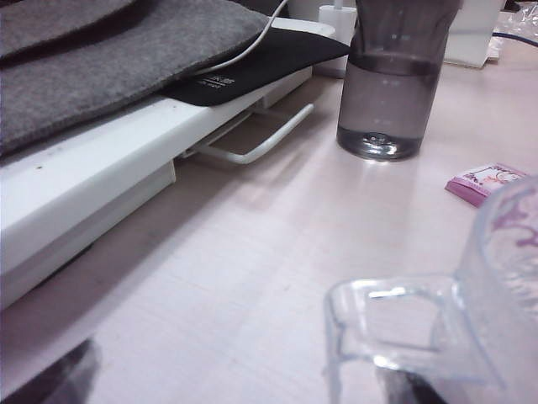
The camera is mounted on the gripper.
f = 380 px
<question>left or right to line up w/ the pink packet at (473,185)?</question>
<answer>Horizontally, the pink packet at (473,185) is offset from the gripper to the right.</answer>
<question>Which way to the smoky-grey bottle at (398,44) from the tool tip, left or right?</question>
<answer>With respect to the fingers, the smoky-grey bottle at (398,44) is located on the right.</answer>
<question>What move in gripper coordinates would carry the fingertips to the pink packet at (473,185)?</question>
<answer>The TCP reaches the pink packet at (473,185) after a tool-frame translation of 14.1 cm to the right, 3.6 cm down and 17.0 cm forward.</answer>
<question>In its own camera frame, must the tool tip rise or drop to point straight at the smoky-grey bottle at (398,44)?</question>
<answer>In the gripper's camera frame, the direction toward the smoky-grey bottle at (398,44) is up.</answer>
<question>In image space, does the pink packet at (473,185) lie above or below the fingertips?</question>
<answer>The pink packet at (473,185) appears above the fingertips in the image.</answer>
